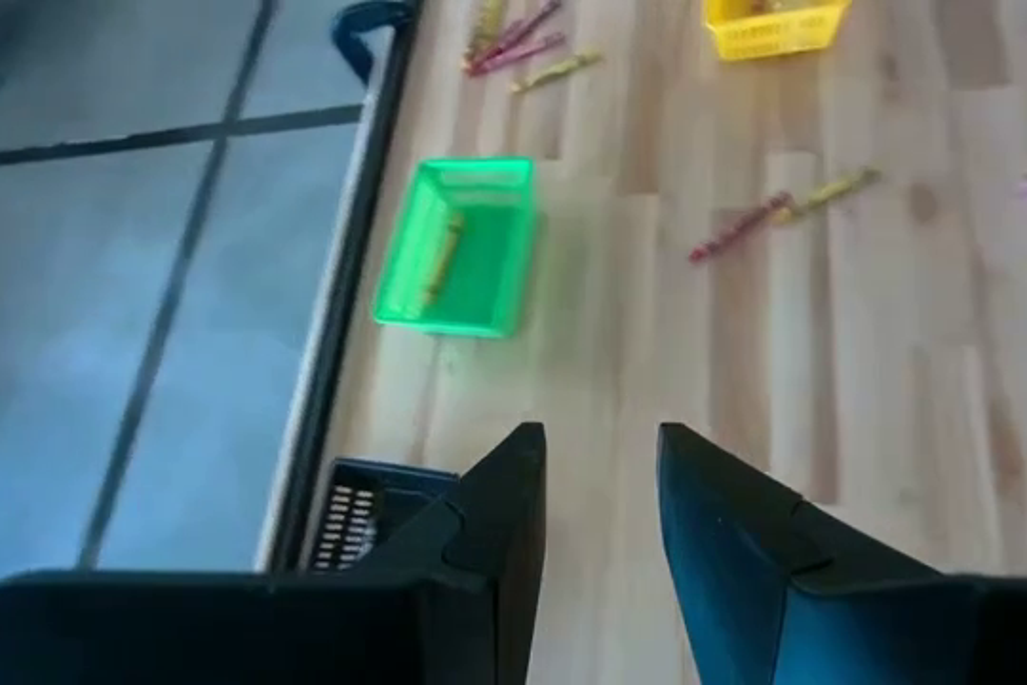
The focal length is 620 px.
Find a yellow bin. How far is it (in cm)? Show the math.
Location: (765, 35)
Opposite edges: (712, 30), (835, 30)
Apparent span = 835 - 712 = 123 px
True span ≈ 9.9 cm
Depth = focal length × true span / apparent span = 620 × 9.9 / 123 = 49.9 cm
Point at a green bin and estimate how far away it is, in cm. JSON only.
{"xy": [478, 191], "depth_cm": 54.5}
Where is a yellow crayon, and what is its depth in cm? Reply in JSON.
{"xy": [582, 58], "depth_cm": 59.5}
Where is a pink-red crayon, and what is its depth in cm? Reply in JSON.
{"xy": [782, 198], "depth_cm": 48.5}
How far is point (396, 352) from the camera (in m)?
0.542
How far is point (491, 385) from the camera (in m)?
0.505
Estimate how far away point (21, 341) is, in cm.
203.3
